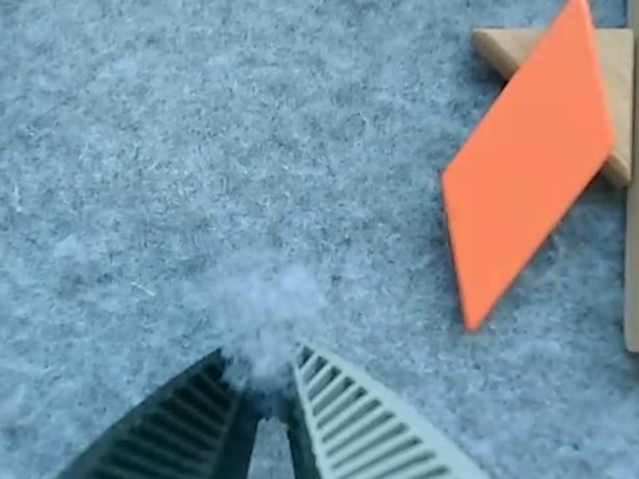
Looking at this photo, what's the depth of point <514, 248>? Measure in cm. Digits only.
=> 11.6
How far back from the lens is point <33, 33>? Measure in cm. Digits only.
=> 14.2
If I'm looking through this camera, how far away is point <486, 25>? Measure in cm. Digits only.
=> 13.7
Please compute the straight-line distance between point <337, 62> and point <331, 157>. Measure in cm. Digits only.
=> 2.2
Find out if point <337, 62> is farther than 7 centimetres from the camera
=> yep
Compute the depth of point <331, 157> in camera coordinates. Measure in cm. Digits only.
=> 13.4
